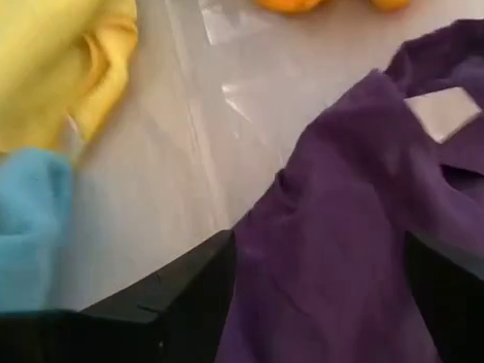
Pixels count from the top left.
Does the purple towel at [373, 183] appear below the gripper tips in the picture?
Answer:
no
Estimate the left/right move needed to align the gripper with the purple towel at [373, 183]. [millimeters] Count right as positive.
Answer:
29
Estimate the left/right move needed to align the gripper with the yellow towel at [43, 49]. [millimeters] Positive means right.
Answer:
-149
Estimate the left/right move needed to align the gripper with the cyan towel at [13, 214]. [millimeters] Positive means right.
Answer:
-134
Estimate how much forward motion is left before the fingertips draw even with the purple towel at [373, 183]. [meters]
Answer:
0.058
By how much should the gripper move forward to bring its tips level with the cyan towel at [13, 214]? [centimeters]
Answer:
3.7
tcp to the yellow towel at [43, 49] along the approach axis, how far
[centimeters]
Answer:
10.3
